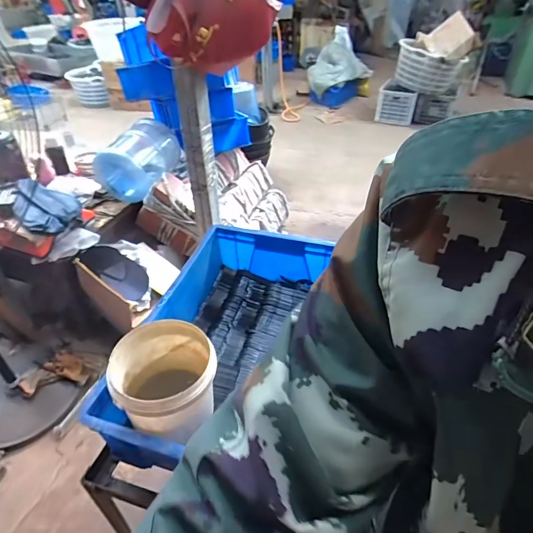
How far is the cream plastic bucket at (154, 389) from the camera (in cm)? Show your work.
Edge pixels: (176, 319), (176, 441)
Actual size ≈ 19.7 cm
Apparent size = 441 - 319 = 122 px
Focal length ≈ 370 px
Depth = focal length * actual size / apparent size = 370 * 19.7 / 122 = 59.7 cm
